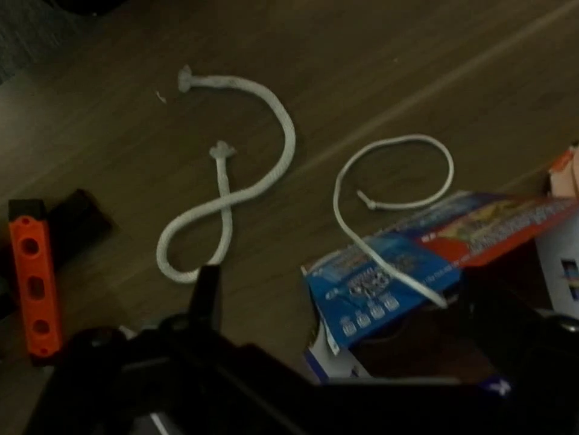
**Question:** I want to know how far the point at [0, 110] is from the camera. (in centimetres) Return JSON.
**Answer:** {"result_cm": 55.5}

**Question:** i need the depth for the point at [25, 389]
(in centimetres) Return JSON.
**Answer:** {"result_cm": 61.1}

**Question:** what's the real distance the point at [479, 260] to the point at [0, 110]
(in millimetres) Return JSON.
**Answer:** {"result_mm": 593}

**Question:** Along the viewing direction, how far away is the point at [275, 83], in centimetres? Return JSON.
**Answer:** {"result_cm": 56.9}

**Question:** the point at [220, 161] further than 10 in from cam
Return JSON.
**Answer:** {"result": true}

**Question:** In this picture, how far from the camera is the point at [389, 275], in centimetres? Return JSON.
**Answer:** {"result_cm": 43.9}

